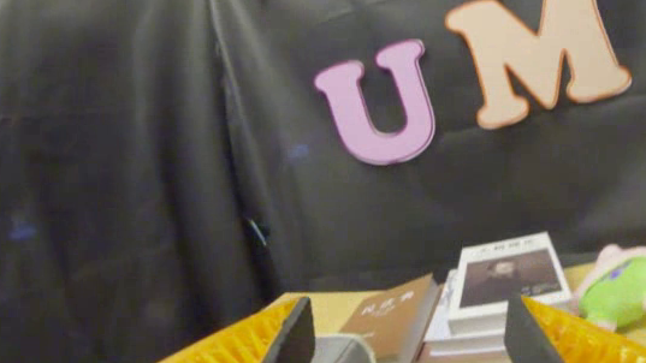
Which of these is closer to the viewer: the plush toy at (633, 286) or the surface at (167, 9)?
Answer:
The plush toy at (633, 286)
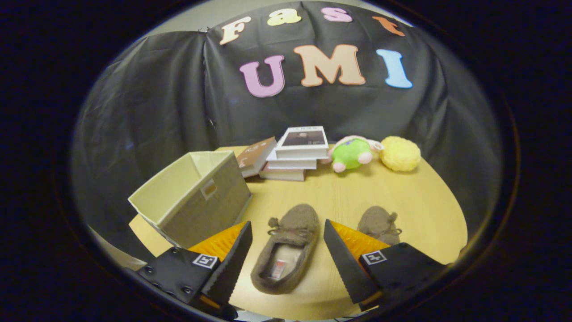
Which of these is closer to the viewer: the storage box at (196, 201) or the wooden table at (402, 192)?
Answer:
The storage box
